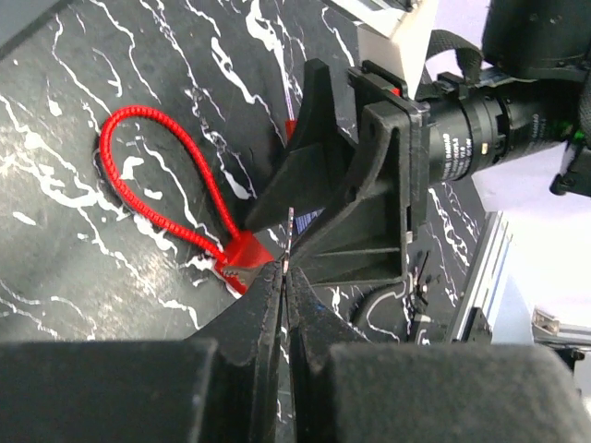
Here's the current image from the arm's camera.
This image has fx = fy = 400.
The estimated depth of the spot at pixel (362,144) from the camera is 0.19 m.
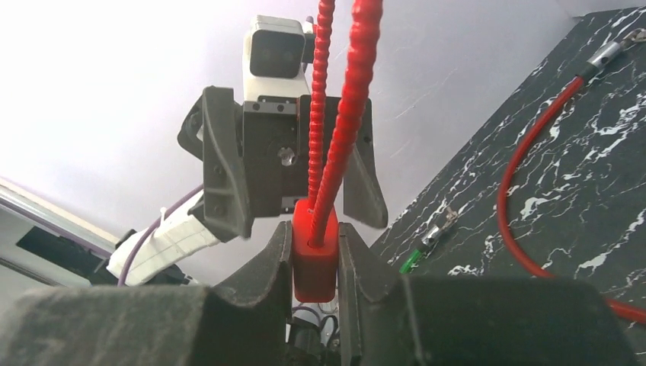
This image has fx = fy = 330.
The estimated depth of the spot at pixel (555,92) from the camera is 0.57 m.
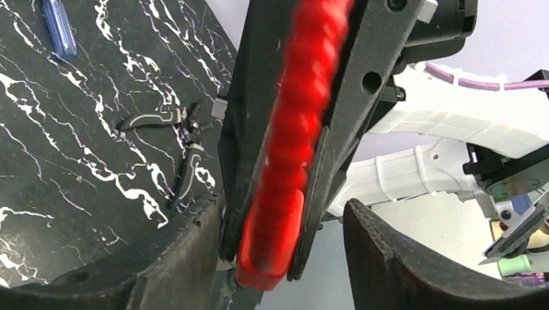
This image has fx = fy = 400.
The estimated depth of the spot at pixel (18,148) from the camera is 0.36 m.
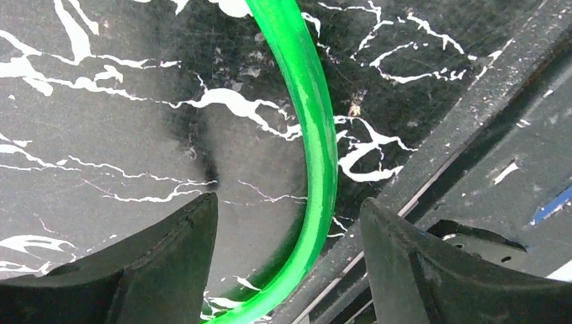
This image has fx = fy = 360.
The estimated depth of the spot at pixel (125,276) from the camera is 0.07 m.
